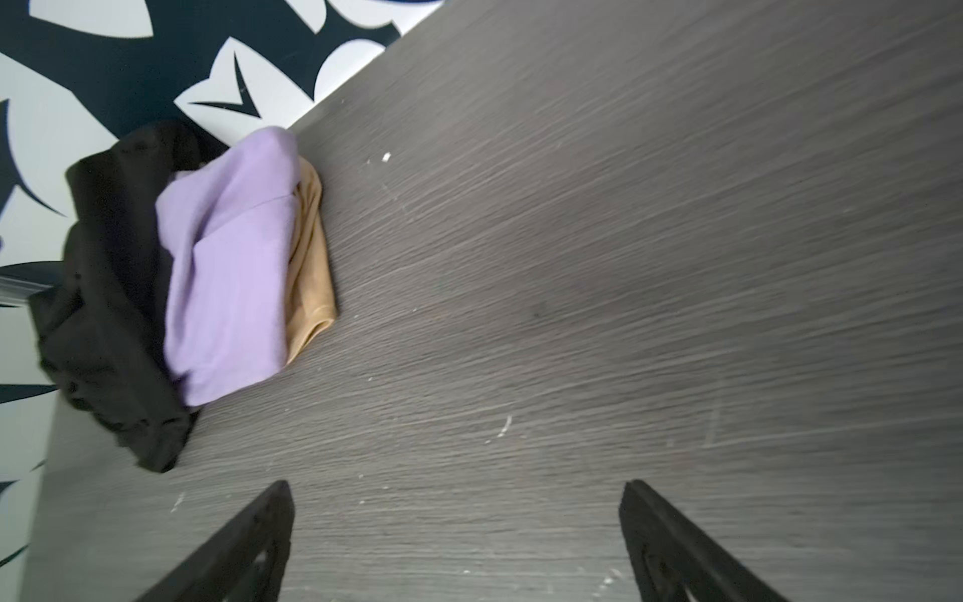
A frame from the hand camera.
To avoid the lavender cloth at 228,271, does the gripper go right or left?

Right

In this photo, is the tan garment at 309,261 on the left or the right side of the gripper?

Left

